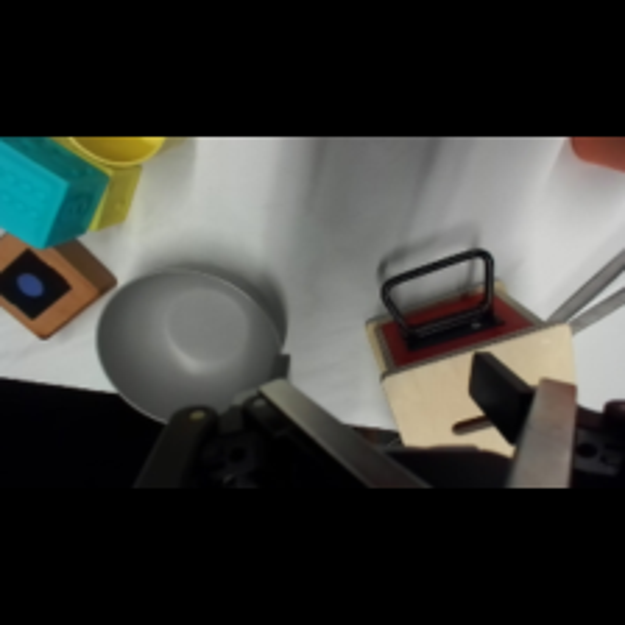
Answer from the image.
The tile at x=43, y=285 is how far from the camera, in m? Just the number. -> 0.321
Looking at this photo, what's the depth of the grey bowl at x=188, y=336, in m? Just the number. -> 0.386
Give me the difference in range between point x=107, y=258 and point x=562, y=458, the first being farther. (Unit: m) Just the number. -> 0.274
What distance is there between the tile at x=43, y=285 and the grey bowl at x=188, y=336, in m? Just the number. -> 0.141
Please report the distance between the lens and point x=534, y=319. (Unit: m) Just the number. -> 0.290
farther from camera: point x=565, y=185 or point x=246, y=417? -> point x=565, y=185
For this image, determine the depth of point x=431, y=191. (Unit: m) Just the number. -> 0.326
